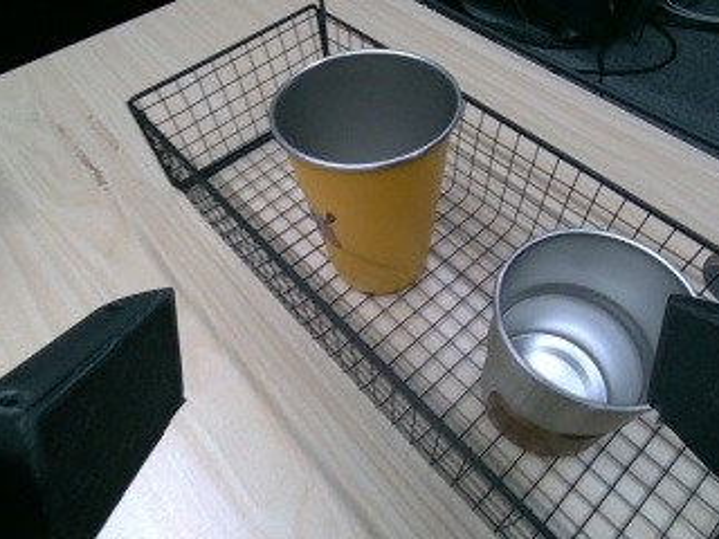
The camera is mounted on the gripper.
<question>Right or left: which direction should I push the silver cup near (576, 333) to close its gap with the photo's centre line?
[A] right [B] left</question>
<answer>B</answer>
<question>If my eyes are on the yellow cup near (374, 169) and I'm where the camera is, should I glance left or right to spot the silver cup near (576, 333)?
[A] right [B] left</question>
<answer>A</answer>
